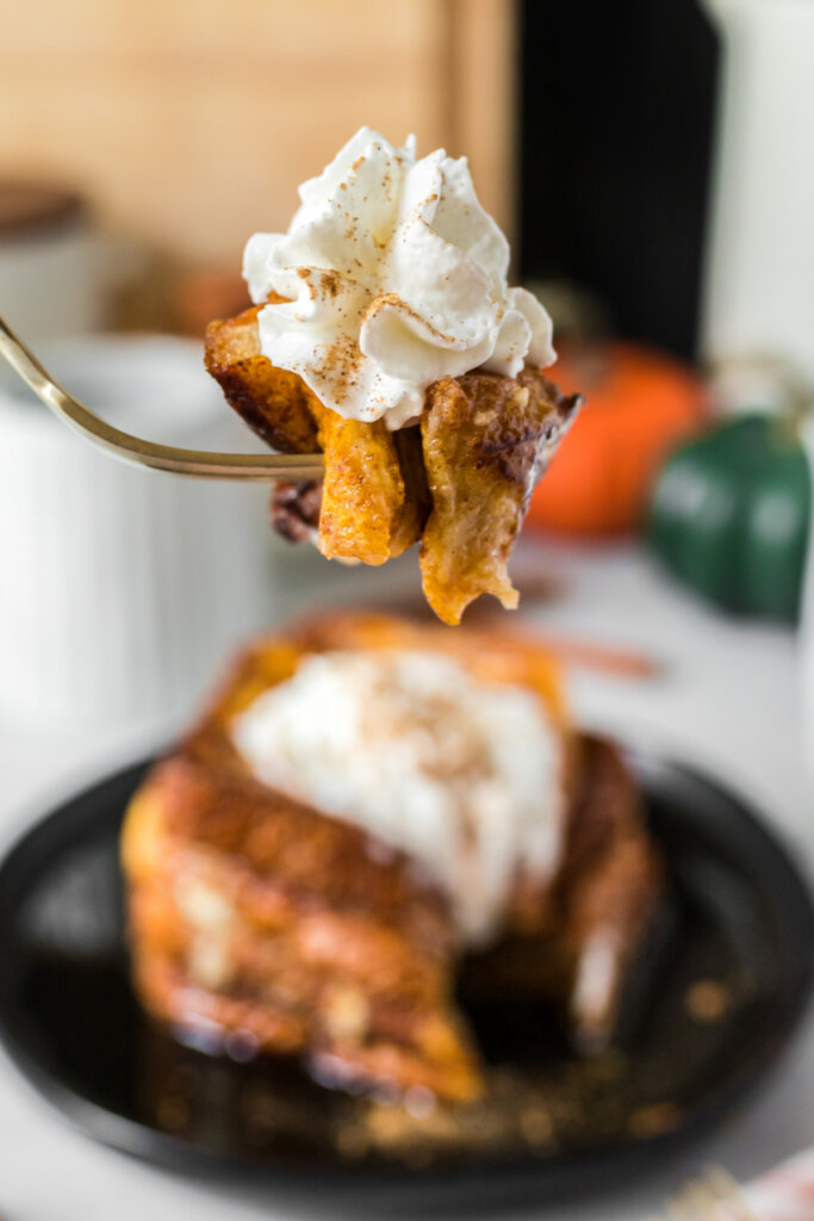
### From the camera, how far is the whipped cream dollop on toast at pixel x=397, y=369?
30.1 centimeters

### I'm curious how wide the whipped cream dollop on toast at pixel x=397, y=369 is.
4.8 centimeters

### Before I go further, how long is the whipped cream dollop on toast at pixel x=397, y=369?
7.3 centimeters

